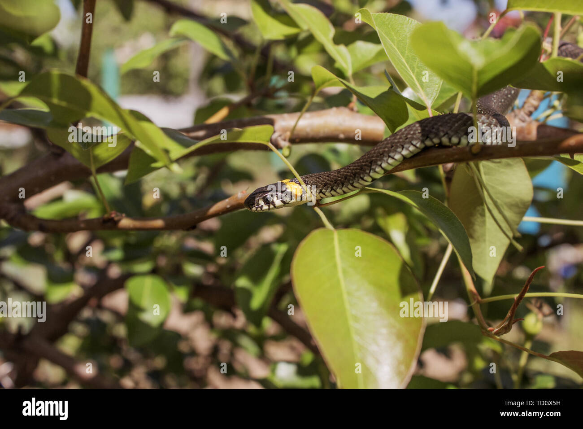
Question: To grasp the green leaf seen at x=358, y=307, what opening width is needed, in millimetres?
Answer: Probably around 41 millimetres.

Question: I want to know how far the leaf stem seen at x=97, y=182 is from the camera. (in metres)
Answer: About 0.269 metres.

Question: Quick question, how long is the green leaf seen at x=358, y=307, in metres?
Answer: Around 0.062 metres long.

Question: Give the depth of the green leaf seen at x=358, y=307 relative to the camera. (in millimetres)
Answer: Its depth is about 226 millimetres.

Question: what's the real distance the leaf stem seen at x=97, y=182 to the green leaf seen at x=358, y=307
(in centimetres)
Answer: roughly 12.4 centimetres

